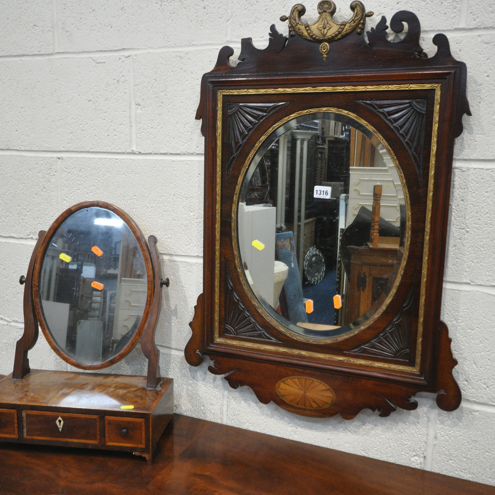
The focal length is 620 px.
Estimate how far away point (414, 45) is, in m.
1.144
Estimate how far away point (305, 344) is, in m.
1.286
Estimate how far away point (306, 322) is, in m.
1.280
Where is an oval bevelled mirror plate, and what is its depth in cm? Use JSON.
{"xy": [323, 226], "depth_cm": 121.8}
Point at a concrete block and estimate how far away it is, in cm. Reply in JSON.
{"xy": [337, 429], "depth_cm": 131.1}
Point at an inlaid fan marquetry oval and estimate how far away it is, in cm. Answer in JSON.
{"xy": [305, 392], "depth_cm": 129.5}
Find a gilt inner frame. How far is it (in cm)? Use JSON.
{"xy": [408, 230], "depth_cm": 118.5}
